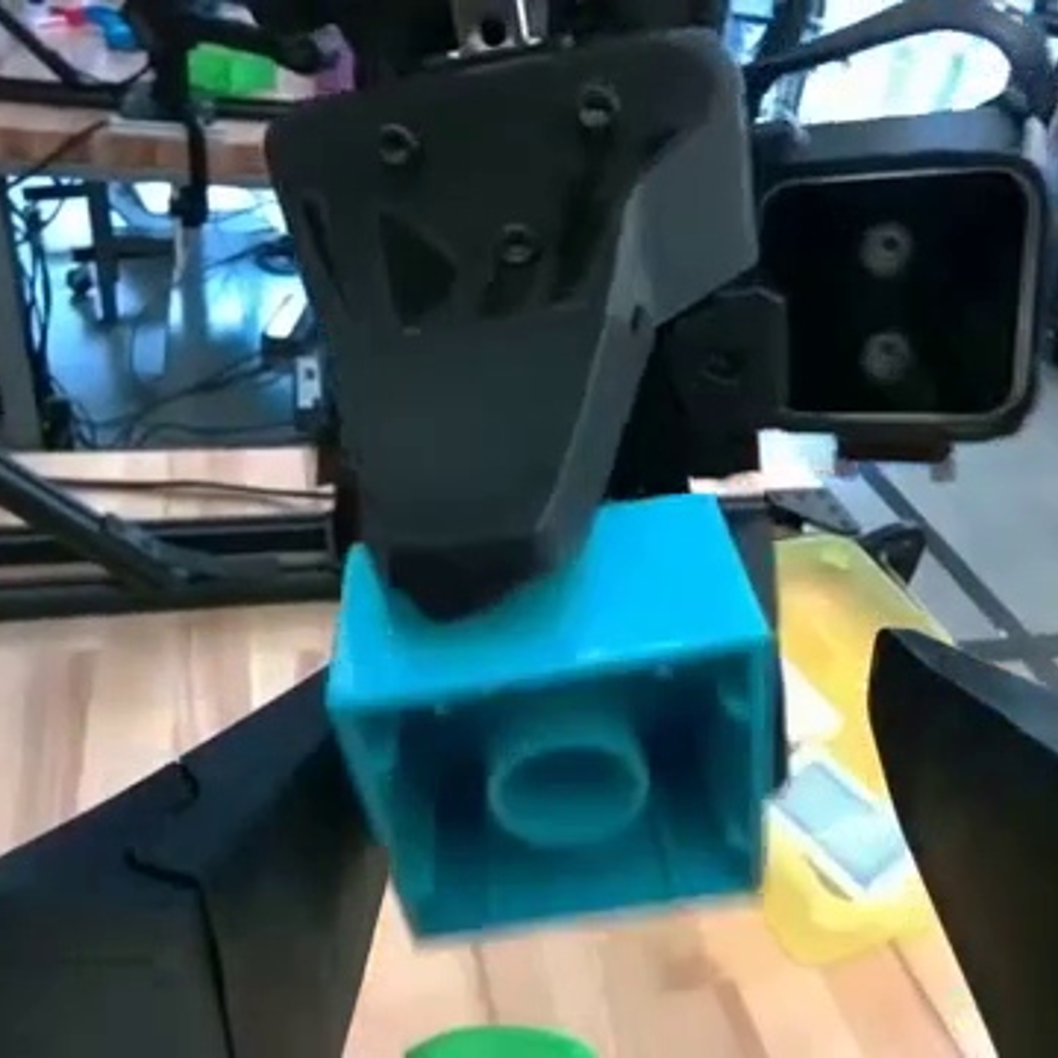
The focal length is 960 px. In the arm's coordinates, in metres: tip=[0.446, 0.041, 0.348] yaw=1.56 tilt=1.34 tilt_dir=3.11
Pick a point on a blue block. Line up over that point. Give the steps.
Blue block: at (562, 733)
Where the gripper would land: below the picture
Offset right in the picture ≈ -0.013 m
Offset up in the picture ≈ -0.029 m (measured in the arm's xy plane; from this camera angle, the point appears above the landing spot)
Picture right, in the arm's axes = (cos(yaw), sin(yaw)) = (cos(1.56), sin(1.56)) = (0.011, 1.000)
Picture up, in the arm's axes = (-sin(yaw), cos(yaw)) = (-1.000, 0.011)
Move = offset right * picture right + offset up * picture up = -0.013 * (0.011, 1.000) + (-0.029) * (-1.000, 0.011) = (0.029, -0.013) m
Goal = tip + move = (0.446, 0.041) + (0.029, -0.013) = (0.475, 0.028) m
Distance to move = sqrt(0.029^2 + (-0.013)^2) = 0.032 m
Lined up already (within 0.02 m)? 0.032 >= 0.02, so no
